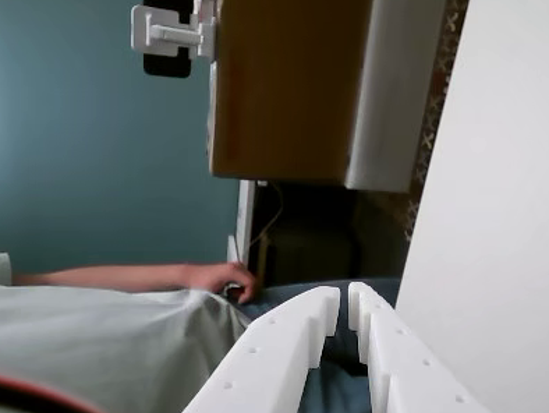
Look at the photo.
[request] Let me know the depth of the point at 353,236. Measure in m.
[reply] Approx. 3.629 meters
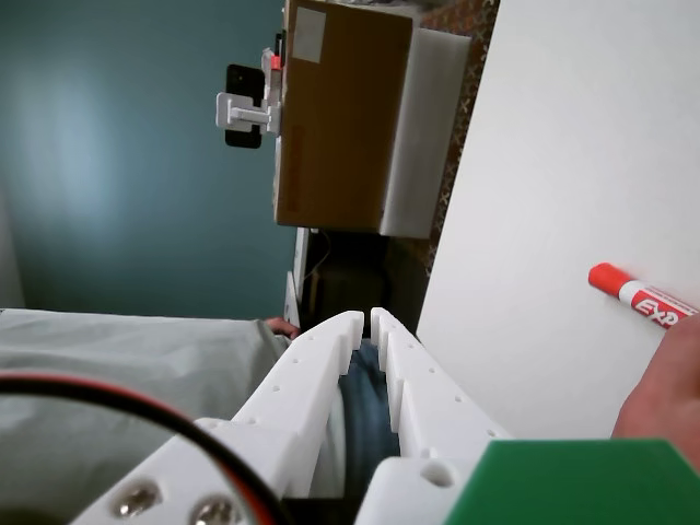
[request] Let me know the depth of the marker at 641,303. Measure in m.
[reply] Approx. 0.220 meters
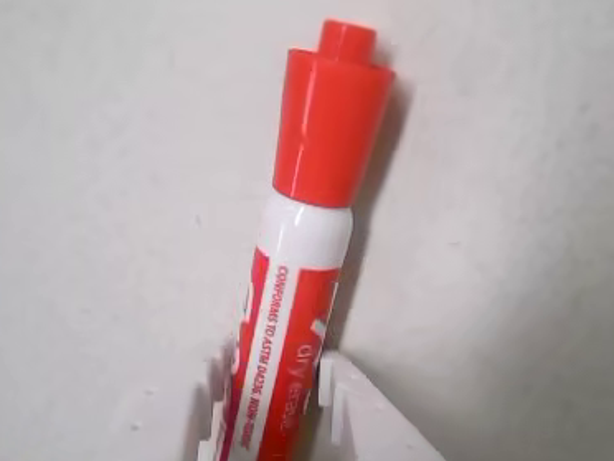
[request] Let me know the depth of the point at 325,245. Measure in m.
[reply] Approx. 0.105 meters
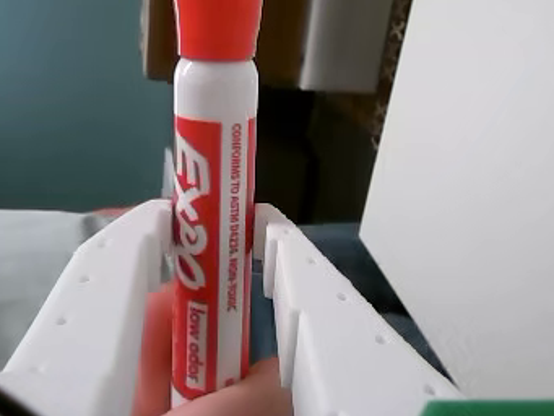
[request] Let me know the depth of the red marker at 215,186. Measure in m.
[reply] Approx. 0.141 meters
